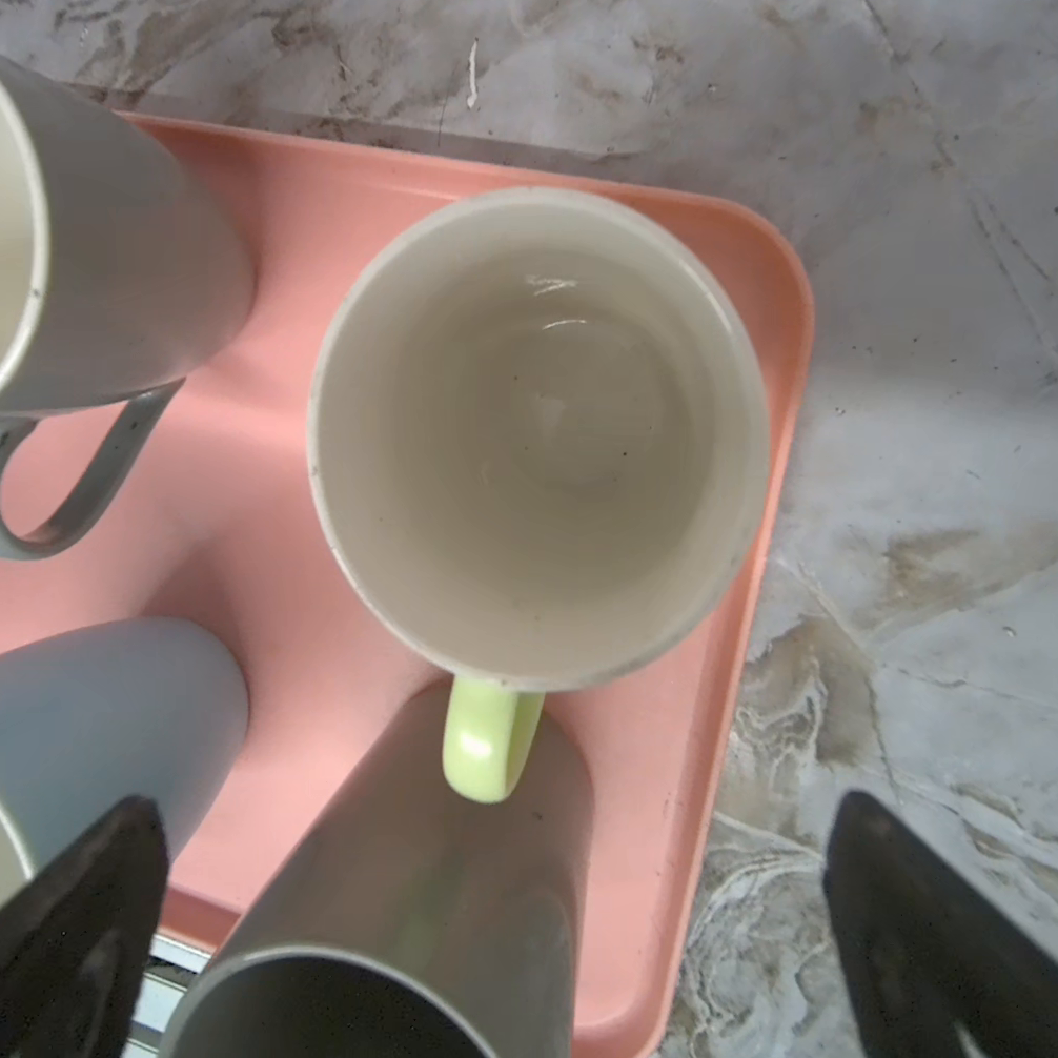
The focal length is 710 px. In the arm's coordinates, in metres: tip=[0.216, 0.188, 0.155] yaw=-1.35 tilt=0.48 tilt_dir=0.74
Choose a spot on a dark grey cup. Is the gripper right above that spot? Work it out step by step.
Dark grey cup: pixel (409, 919)
Spot straight below the gripper: (545, 693)
Offset right in the picture ≈ -0.023 m
Offset up in the picture ≈ -0.038 m
Picture right, in the arm's axes = (cos(yaw), sin(yaw)) = (cos(-1.35), sin(-1.35)) = (0.219, -0.976)
Picture up, in the arm's axes = (-sin(yaw), cos(yaw)) = (0.976, 0.219)
Move = offset right · picture right + offset up · picture up = -0.023 · (0.219, -0.976) + (-0.038) · (0.976, 0.219) = (-0.042, 0.014) m
New position = tip + move = (0.216, 0.188) + (-0.042, 0.014) = (0.174, 0.202) m
Length of the move = √((-0.042)² + 0.014²) = 0.044 m
Lined up (within 0.02 m)? 0.044 ≥ 0.02, so no
